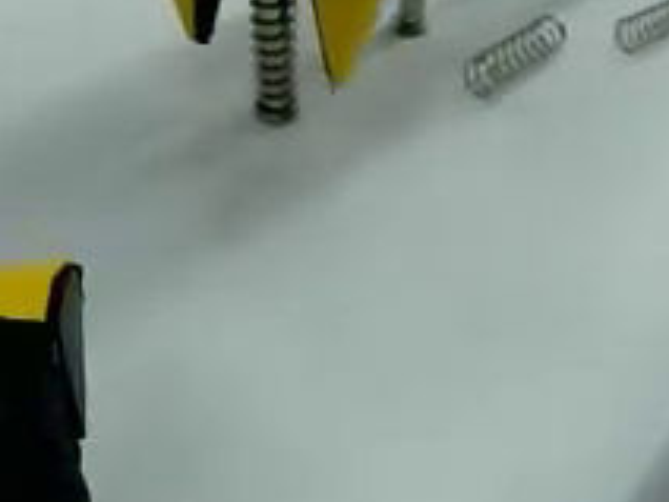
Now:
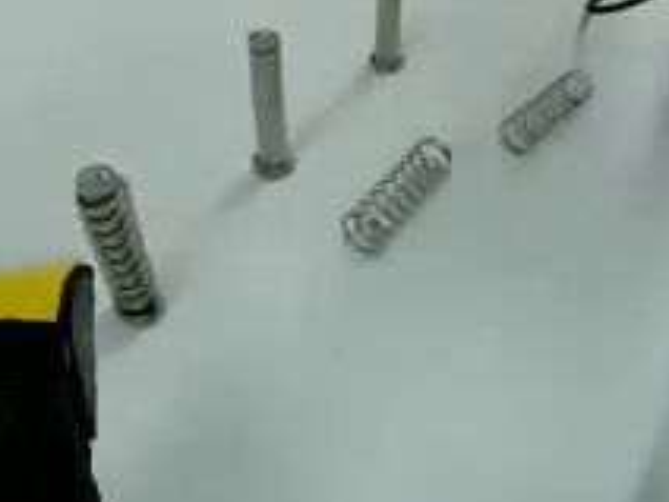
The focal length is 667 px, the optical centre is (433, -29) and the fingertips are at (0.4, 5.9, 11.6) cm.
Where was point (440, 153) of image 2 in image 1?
[557, 30]
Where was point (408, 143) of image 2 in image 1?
[530, 25]
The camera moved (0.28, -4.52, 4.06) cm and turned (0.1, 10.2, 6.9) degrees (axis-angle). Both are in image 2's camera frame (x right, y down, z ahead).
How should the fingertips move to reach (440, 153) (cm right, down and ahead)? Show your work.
Match in image 1: (557, 30)
Lens distortion: small
Corrected for the turn = (557, 30) rotated by (-0.1, -10.2, -6.9) degrees = (443, 22)
Parallax in y = 22 - 153 = -131 px
Pixels from centre = 22 - (-29) = 51 px
Depth = (focal length * move down - pixels from centre * move ahead) / parallax = (667 * (-4.52) - 51 * 4.06) / (-131) = (-3014.84 - 207.06) / (-131) = -3221.9 / (-131) = 24.6 cm
Right of the camera ~ 0.3 cm
Down from the camera ~ 6.9 cm
Offset = (right, down, depth) - fingertips = (0.3, 6.9, 24.6) - (0.4, 5.9, 11.6) = (-0.1, 1.0, 13.0) cm
Between the fingers? no
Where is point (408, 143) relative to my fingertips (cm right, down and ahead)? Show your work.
Match in image 1: (530, 25)
Lens distortion: small
Corrected for the turn = (530, 25) rotated by (-0.1, -10.2, -6.9) degrees = (417, 21)
Parallax in y = 21 - 143 = -122 px
Pixels from centre = 21 - (-29) = 50 px
Depth = (focal length * move down - pixels from centre * move ahead) / parallax = (667 * (-4.52) - 50 * 4.06) / (-122) = (-3014.84 - 203) / (-122) = -3217.84 / (-122) = 26.4 cm
Right of the camera ~ -1.0 cm
Down from the camera ~ 7.0 cm
Offset = (right, down, depth) - fingertips = (-1.0, 7.0, 26.4) - (0.4, 5.9, 11.6) = (-1.4, 1.1, 14.8) cm
Between the fingers? no
